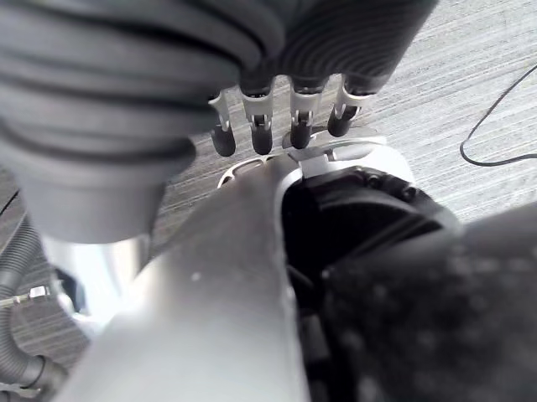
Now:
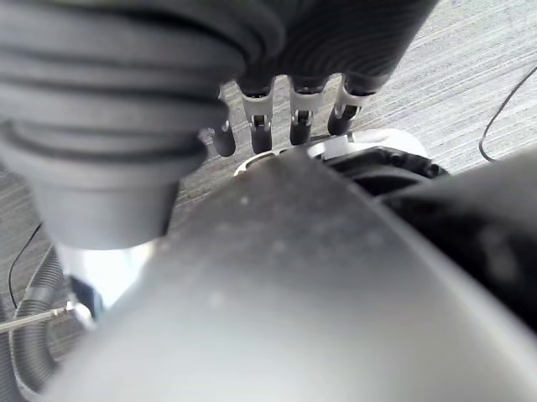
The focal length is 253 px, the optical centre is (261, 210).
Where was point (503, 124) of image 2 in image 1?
[489, 128]
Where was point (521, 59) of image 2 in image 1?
[512, 63]
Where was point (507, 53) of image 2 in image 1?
[499, 56]
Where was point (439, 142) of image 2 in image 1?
[426, 142]
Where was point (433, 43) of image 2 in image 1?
[428, 41]
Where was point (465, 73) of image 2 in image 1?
[457, 73]
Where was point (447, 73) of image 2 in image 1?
[440, 72]
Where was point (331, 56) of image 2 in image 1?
on the gripper
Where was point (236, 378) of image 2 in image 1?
out of view
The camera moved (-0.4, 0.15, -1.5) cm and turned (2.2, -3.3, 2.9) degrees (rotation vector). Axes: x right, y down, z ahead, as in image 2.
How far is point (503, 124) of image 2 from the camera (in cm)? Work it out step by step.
Same point in image 1: (489, 128)
Lens distortion: small
Without the rotation = (489, 128) rotated by (-2.2, 3.3, -2.9) degrees = (509, 122)
Shift in x = 509 − 503 = 6 px, too small to triangulate
Depth ≈ 60.3 cm
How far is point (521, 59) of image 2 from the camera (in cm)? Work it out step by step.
Same point in image 1: (512, 63)
Lens distortion: too large to triangulate
Depth ≈ 57.2 cm
